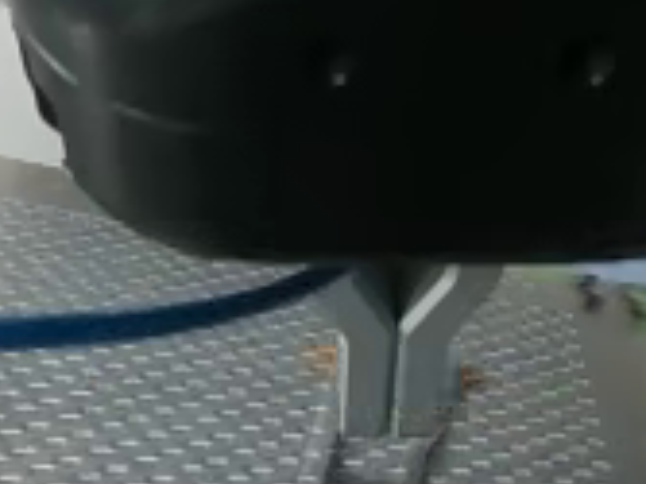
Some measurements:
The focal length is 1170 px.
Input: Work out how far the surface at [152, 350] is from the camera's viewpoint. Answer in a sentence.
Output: The distance between the lens and the surface at [152, 350] is 58.2 centimeters.
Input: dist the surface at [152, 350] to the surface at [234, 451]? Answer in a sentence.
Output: In the real scene, the surface at [152, 350] and the surface at [234, 451] are separated by 8.8 centimeters, point to point.
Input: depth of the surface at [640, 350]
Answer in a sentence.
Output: Along the camera's viewing axis, the surface at [640, 350] is 68.6 centimeters out.
